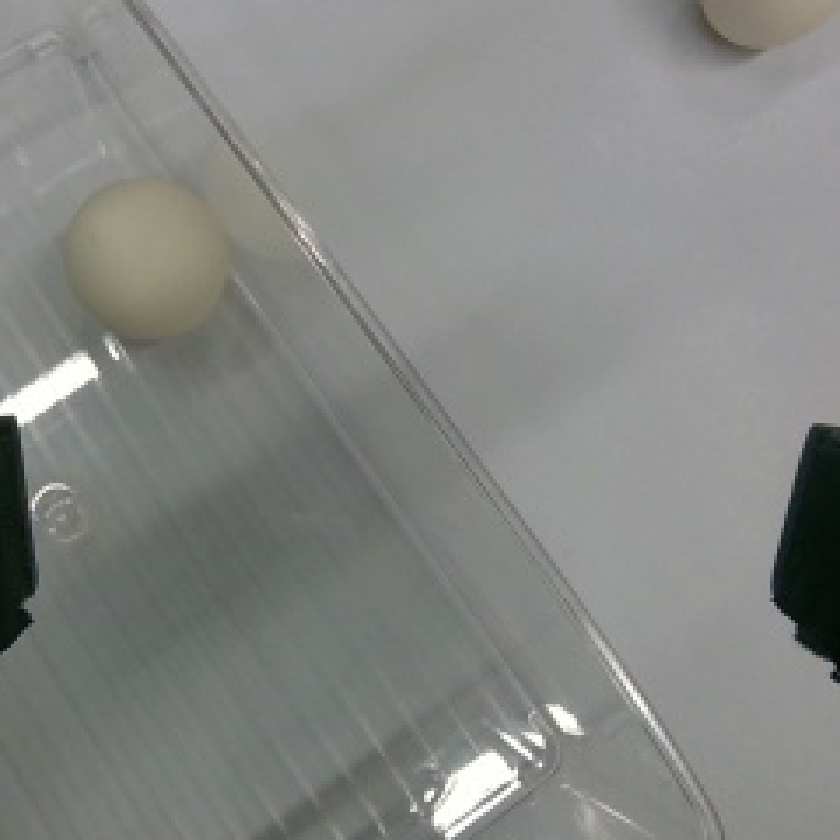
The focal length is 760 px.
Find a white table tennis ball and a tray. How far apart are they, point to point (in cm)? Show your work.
White table tennis ball: pixel (148, 246), depth: about 19.5 cm
Tray: pixel (309, 663), depth: about 19.9 cm
Offset in the image plane: about 11.6 cm
Depth offset = 19.9 - 19.5 = 0.4 cm
Distance = sqrt(offset in the image plane^2 + depth offset^2) = sqrt(11.6^2 + 0.4^2) = 11.6 cm
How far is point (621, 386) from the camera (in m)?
0.216
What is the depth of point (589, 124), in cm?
22.8
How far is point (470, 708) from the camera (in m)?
0.199
